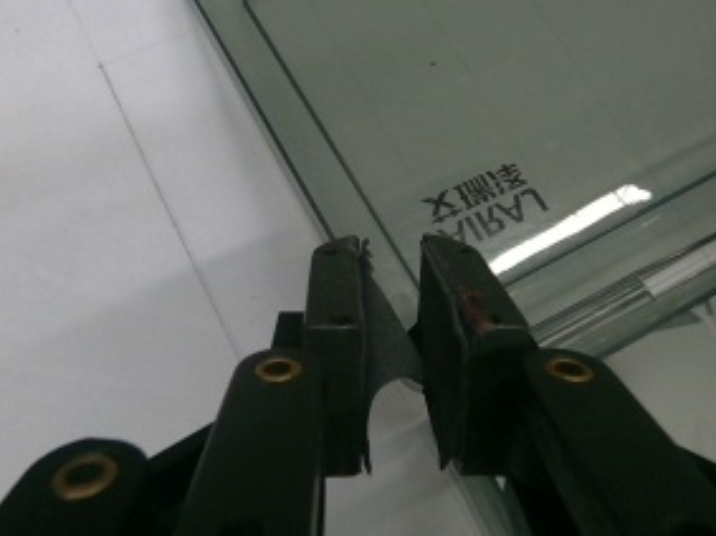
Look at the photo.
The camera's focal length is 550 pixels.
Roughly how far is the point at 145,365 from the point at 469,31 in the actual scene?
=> approximately 12.7 centimetres
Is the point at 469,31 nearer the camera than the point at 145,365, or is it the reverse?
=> the point at 145,365
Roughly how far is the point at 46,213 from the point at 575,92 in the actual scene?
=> approximately 14.5 centimetres
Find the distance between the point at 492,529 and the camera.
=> approximately 12.7 centimetres
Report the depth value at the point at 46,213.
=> approximately 13.5 centimetres
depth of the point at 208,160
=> approximately 14.3 centimetres
